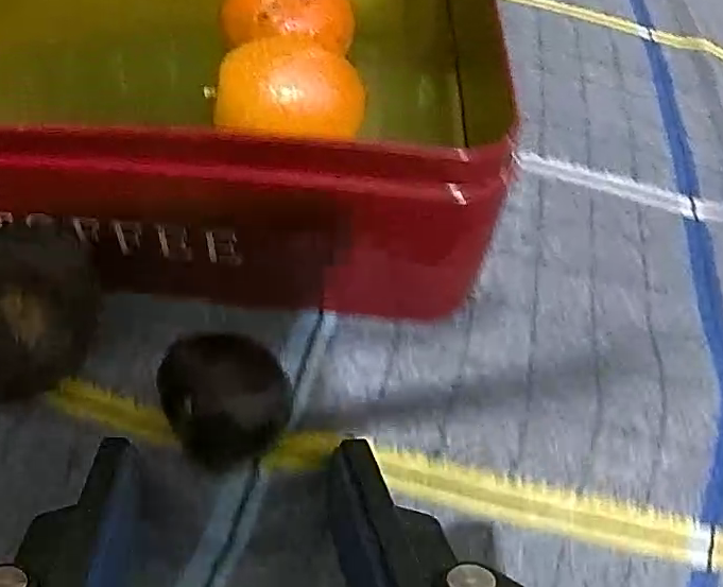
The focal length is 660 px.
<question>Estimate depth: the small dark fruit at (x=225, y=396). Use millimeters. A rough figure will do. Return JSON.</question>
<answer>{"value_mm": 117}</answer>
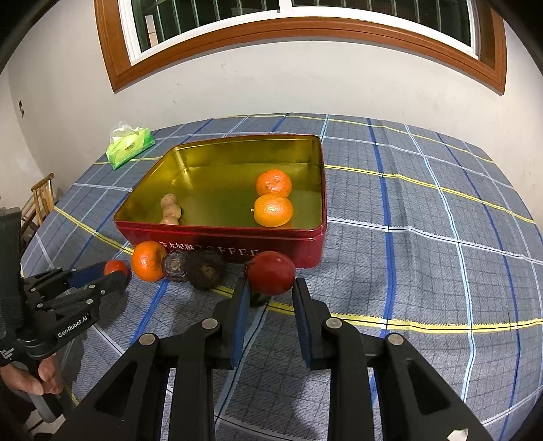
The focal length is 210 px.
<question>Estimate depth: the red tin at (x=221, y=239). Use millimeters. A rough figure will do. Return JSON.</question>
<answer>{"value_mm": 174}</answer>
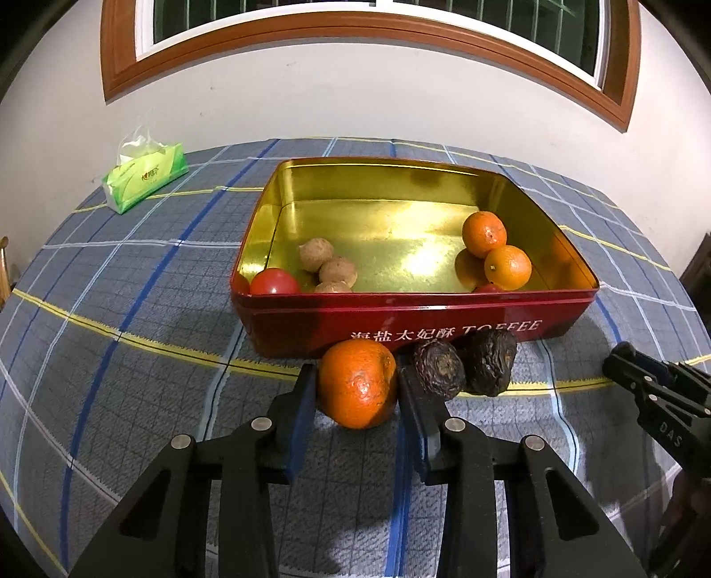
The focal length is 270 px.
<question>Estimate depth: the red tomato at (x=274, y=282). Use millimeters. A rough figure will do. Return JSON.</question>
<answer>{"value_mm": 148}</answer>
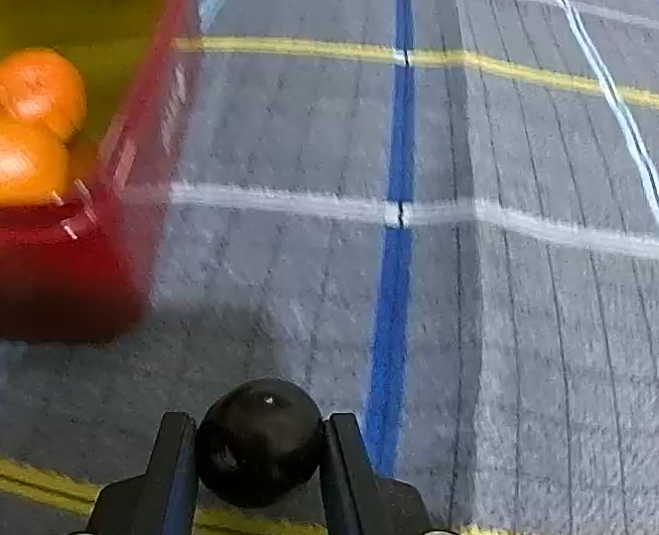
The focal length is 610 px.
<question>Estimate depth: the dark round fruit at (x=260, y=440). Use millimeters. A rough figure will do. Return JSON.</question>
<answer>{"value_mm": 106}</answer>
